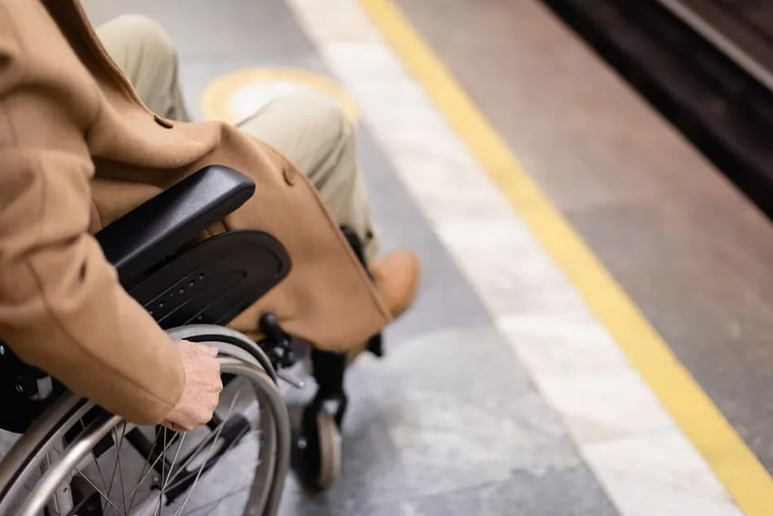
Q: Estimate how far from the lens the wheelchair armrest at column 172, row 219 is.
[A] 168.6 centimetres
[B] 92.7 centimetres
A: A
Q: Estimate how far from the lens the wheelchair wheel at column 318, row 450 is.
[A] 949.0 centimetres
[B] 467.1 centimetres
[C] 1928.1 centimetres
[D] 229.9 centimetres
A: D
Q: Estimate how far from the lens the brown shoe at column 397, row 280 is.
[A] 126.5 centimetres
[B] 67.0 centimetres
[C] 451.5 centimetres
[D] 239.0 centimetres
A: D
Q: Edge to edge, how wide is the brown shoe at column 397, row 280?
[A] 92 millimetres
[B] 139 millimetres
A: A
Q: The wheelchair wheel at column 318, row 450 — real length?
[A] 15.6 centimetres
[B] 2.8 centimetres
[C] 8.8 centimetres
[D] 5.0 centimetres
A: A
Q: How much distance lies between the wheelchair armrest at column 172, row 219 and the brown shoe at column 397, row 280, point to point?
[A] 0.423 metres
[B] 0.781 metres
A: B
